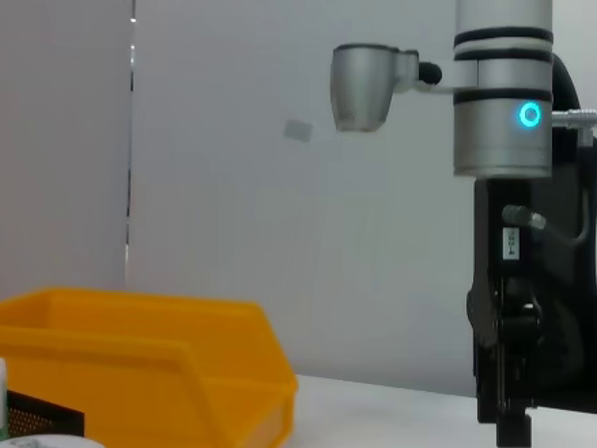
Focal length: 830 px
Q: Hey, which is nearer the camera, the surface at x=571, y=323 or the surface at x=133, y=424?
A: surface at x=133, y=424
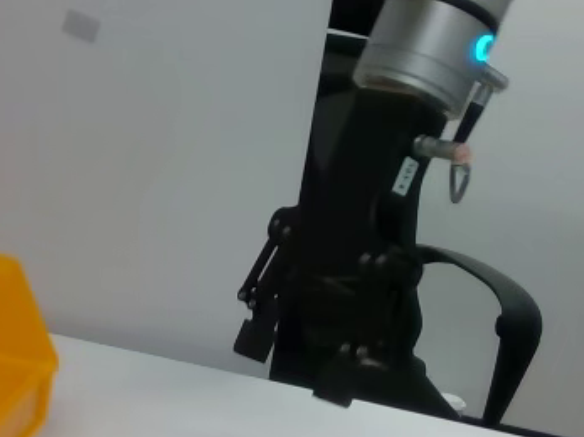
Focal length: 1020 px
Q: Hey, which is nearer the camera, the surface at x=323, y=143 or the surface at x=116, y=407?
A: surface at x=116, y=407
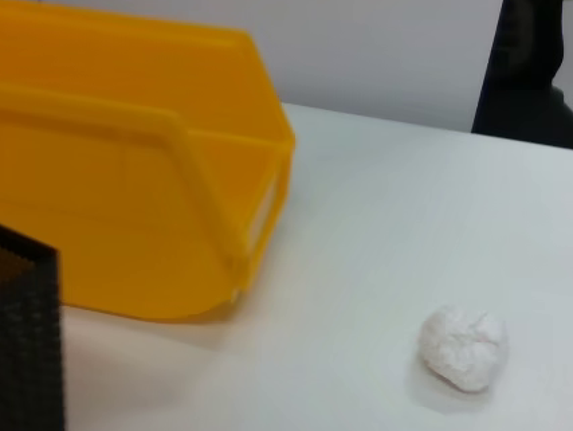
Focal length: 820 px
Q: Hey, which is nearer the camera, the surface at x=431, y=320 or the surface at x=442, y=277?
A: surface at x=431, y=320
